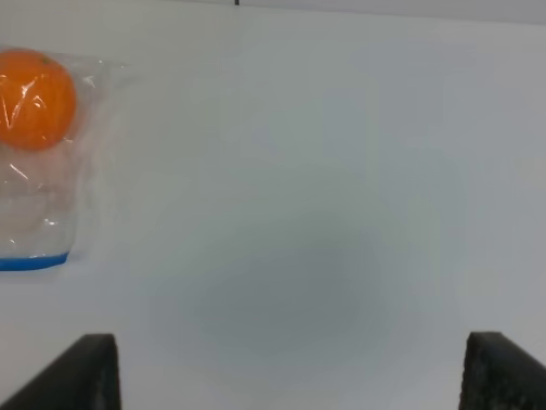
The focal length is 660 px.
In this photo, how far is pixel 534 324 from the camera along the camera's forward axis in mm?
438

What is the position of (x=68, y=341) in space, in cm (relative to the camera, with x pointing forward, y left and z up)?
(41.6, 12.8, -8.5)

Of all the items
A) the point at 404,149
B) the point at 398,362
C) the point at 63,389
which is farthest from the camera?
the point at 404,149

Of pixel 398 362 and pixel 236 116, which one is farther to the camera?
pixel 236 116

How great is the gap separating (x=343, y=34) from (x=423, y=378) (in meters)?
0.36

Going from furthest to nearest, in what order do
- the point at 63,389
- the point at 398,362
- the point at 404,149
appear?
the point at 404,149, the point at 398,362, the point at 63,389

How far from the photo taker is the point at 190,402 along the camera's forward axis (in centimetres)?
39.2

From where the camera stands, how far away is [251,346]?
1.370 feet

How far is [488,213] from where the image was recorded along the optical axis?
500 mm

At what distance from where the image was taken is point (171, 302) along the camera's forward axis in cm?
43.7

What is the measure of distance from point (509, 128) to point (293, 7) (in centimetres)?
24.4

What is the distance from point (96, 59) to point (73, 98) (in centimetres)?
9.6

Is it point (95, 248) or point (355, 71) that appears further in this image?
point (355, 71)

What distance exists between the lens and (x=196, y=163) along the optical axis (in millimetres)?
520

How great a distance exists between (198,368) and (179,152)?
0.19m

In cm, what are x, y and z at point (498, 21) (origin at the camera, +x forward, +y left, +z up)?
(66.1, -22.3, 18.2)

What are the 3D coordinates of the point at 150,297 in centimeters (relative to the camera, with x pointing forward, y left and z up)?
(43.9, 8.2, -6.2)

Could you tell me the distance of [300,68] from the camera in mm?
602

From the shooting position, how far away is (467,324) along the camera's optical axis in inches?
17.14

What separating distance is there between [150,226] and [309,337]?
0.469 ft

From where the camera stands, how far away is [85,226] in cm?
47.9
